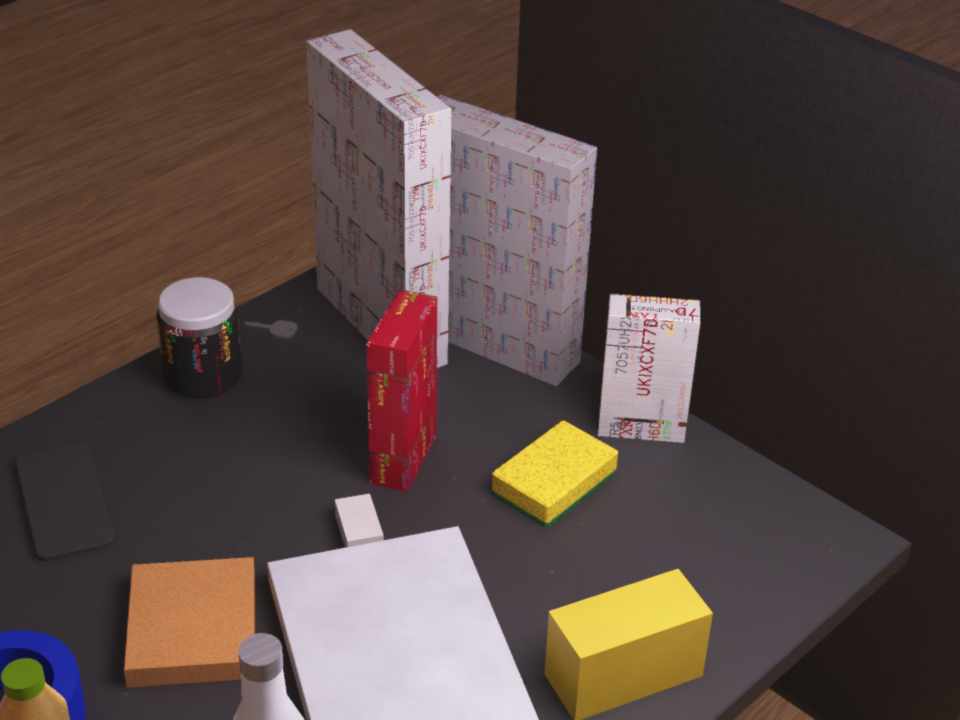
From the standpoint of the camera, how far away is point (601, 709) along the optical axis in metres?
1.38

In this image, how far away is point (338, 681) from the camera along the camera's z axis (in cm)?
136.6

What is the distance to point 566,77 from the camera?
1.97 m

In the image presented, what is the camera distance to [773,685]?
2.19 meters

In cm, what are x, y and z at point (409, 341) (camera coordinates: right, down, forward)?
(-6.5, -1.7, 149.4)

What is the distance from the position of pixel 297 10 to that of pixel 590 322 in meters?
1.93

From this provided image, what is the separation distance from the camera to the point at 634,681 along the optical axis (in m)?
1.37

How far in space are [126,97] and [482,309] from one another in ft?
6.41

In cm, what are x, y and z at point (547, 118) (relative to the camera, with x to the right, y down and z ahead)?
(8.4, -30.2, 202.5)

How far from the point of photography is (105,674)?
139.8cm

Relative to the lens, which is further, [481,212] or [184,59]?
[184,59]

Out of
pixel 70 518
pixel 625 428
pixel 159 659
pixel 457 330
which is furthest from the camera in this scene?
pixel 457 330

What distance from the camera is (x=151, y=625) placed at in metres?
1.41

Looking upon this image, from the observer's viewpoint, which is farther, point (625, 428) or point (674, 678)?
point (625, 428)

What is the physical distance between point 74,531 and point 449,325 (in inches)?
18.54

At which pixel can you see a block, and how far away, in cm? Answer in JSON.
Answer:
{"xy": [627, 644], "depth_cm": 133.8}

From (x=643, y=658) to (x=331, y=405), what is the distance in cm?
48.9

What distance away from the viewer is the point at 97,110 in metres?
3.41
